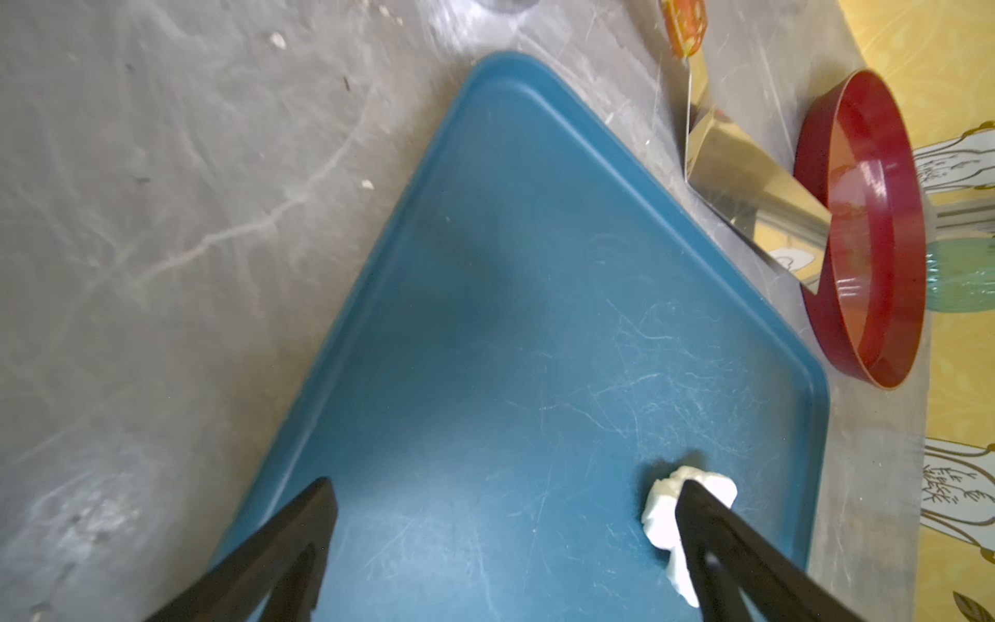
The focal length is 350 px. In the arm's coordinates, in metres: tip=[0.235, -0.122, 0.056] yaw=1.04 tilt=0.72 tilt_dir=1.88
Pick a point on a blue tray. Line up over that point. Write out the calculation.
Blue tray: pixel (554, 351)
Going straight down, the gripper lands at: (436, 441)
Error right in the image ≈ 0.059 m
Error up in the image ≈ 0.031 m
Image right, in the arm's axes = (cos(yaw), sin(yaw)) = (cos(1.04), sin(1.04)) = (0.506, 0.862)
Image up, in the arm's axes = (-sin(yaw), cos(yaw)) = (-0.862, 0.506)
Move = error right × image right + error up × image up = 0.059 × (0.506, 0.862) + 0.031 × (-0.862, 0.506) = (0.003, 0.067) m
Goal = tip + move = (0.235, -0.122) + (0.003, 0.067) = (0.238, -0.055) m
Length of the move = √(0.003² + 0.067²) = 0.067 m
Lined up before the move (within 0.02 m)? 0.067 ≥ 0.02, so no
